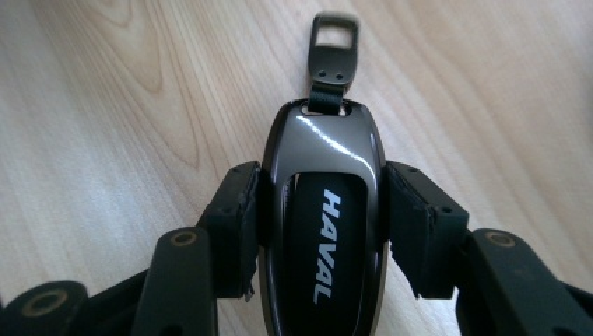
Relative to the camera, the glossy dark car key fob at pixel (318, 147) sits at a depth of 3.6 inches.
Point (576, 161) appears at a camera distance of 5.3 inches.
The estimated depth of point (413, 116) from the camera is 5.4 inches.
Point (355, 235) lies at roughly 3.4 inches from the camera.
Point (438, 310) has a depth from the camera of 5.0 inches.
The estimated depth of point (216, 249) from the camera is 2.7 inches.
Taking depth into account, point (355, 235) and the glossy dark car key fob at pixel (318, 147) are 1.1 inches apart.
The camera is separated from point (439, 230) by 2.7 inches.
